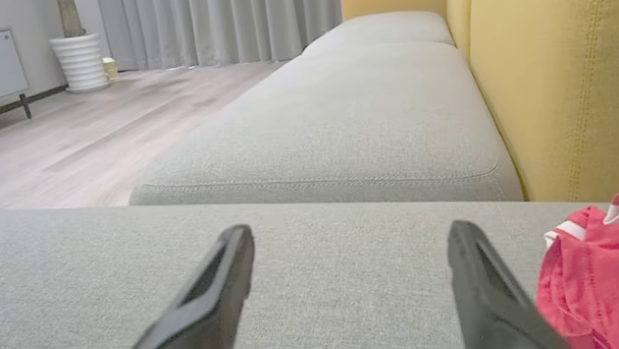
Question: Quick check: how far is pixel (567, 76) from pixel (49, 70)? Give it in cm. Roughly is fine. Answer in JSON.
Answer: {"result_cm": 366}

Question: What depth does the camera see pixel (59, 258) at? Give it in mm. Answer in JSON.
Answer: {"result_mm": 422}

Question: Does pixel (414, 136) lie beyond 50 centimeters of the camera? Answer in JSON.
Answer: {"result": true}

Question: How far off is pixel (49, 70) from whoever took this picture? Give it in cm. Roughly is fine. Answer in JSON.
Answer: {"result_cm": 348}

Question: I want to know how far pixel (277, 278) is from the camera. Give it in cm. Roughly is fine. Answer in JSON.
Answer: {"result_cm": 34}

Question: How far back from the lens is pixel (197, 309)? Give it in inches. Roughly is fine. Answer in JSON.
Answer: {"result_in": 3}

